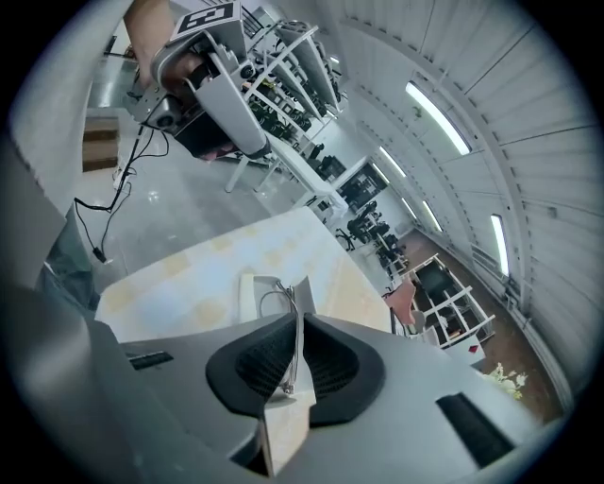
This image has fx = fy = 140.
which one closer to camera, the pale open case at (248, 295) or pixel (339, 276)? the pale open case at (248, 295)
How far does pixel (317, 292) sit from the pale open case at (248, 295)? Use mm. 165 millimeters
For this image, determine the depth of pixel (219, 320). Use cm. 13 centimeters
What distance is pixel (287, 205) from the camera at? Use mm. 2369 millimeters
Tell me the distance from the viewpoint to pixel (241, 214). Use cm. 147 centimeters
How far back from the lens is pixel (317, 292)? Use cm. 29 centimeters
